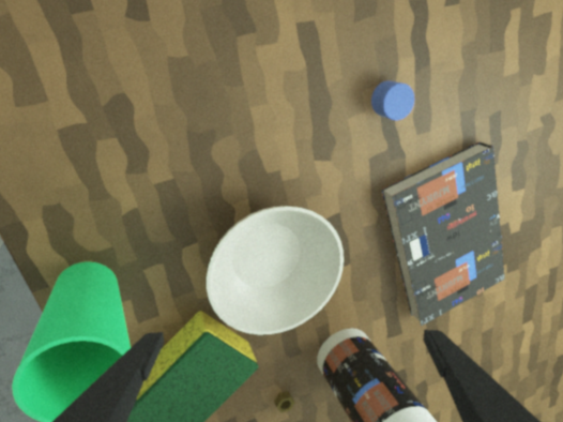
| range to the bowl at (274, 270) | 42.1cm. |
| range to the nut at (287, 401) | 49.4cm. |
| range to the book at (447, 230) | 45.4cm. |
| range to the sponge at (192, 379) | 39.3cm. |
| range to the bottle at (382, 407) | 38.8cm. |
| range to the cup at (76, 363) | 32.1cm. |
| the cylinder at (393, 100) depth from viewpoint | 37.6cm. |
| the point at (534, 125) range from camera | 46.8cm. |
